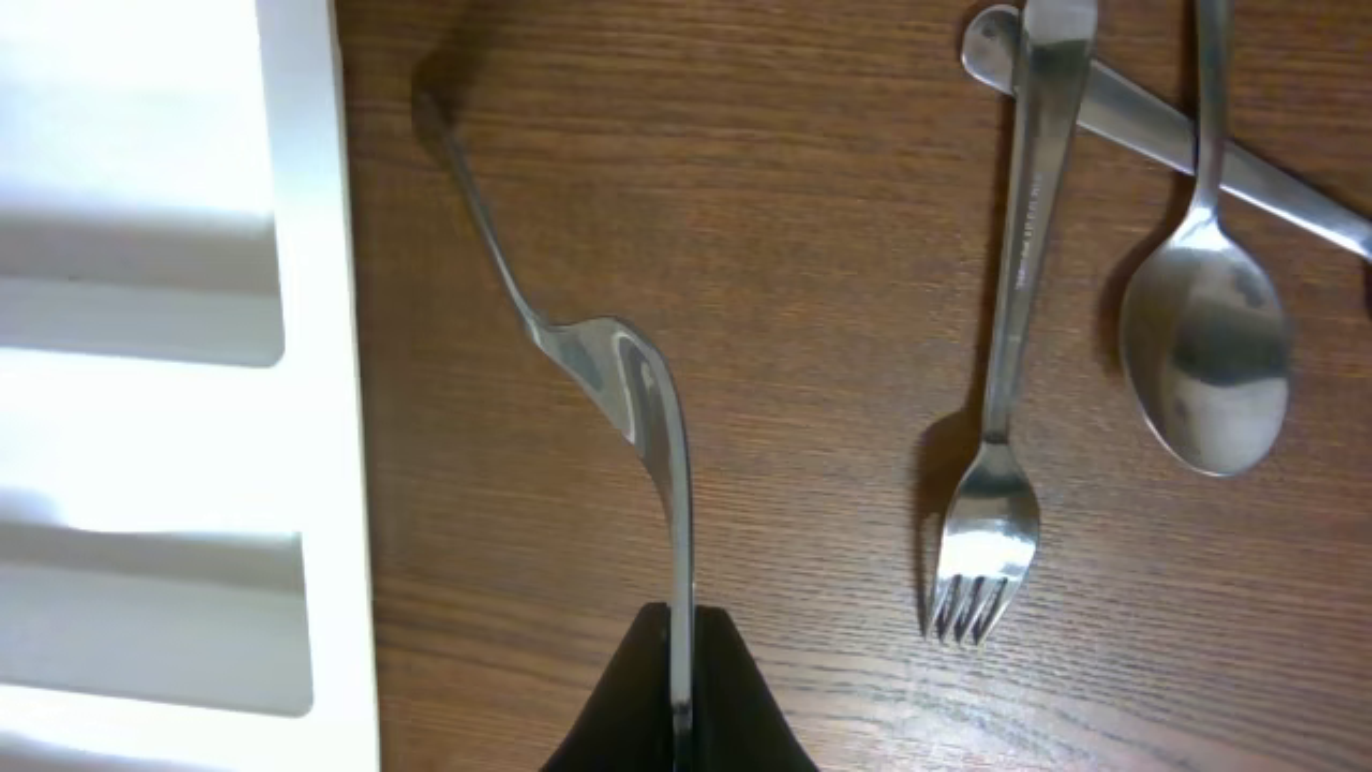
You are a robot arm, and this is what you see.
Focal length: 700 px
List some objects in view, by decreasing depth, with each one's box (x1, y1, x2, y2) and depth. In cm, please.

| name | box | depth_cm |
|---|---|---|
| silver fork | [924, 0, 1098, 643] | 19.6 |
| silver knife | [963, 4, 1372, 262] | 18.3 |

